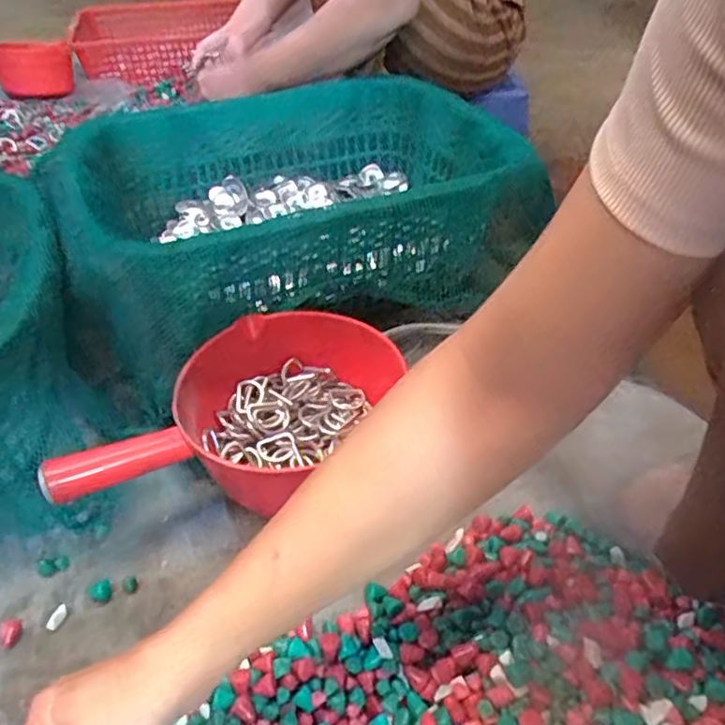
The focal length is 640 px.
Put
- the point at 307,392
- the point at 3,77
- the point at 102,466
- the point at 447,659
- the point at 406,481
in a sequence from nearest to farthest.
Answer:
the point at 406,481
the point at 447,659
the point at 102,466
the point at 307,392
the point at 3,77

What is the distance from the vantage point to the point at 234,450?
0.55 metres

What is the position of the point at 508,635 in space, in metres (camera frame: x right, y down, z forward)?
(0.094, 0.176, 0.411)

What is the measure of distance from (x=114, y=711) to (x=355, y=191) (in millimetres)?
683

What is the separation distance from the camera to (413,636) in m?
0.43

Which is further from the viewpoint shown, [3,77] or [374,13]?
[3,77]

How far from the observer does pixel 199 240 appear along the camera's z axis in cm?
54.0

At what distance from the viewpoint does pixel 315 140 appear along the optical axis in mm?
854

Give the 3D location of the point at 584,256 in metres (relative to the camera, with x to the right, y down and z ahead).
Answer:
(0.091, -0.044, 0.261)

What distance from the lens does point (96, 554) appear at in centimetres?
49.3

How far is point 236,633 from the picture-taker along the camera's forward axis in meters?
0.32

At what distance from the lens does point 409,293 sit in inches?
28.49

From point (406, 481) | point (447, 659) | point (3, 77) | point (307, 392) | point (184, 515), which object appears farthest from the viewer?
point (3, 77)

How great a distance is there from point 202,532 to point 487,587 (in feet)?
0.75

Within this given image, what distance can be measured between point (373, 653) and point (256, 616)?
0.456 feet

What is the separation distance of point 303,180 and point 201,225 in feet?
0.48

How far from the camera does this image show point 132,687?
30.3 centimetres

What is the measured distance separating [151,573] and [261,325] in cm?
22.3

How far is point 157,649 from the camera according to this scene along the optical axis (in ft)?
1.03

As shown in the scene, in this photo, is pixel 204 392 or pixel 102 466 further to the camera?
pixel 204 392

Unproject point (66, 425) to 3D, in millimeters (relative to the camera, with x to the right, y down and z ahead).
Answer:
(-253, 54, 544)

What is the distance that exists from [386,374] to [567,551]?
0.801 feet

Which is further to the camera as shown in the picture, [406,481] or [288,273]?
[288,273]
